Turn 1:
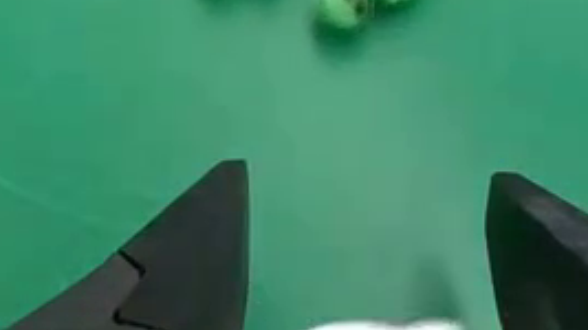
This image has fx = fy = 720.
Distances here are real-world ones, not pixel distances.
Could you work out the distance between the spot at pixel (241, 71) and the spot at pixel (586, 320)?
approximately 9.6 centimeters
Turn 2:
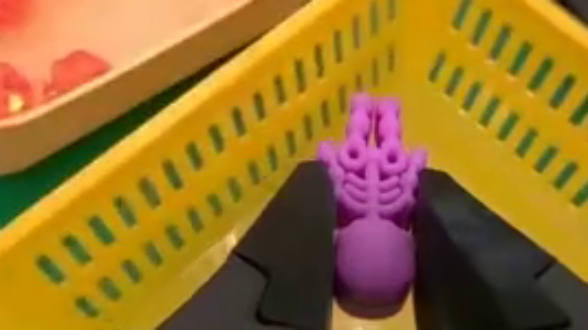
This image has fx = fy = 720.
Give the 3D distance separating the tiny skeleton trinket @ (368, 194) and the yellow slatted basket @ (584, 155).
approximately 11.8 centimeters
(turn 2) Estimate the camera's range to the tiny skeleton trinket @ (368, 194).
approximately 10.1 centimeters
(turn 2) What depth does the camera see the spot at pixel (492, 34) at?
approximately 19.3 centimeters
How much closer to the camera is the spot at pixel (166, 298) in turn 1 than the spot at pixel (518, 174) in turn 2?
15.1 centimeters
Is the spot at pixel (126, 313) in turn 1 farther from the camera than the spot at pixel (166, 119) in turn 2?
nope
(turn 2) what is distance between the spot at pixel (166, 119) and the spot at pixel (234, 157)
approximately 3.1 centimeters
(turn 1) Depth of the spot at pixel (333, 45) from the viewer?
approximately 15.8 centimeters
